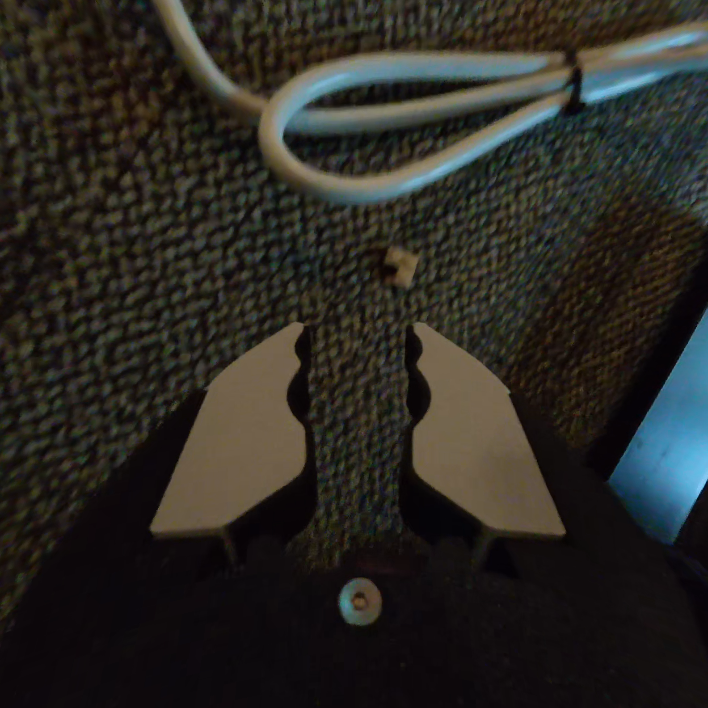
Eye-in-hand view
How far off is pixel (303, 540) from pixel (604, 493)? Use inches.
Roughly 6.0 inches.
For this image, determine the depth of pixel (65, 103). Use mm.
Roughly 137 millimetres.
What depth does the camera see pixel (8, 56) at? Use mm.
Roughly 131 millimetres.
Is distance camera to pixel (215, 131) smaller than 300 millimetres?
Yep.
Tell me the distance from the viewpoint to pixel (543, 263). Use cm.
Roughly 20.2 centimetres.
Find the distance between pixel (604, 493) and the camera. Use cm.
Roughly 6.9 centimetres.
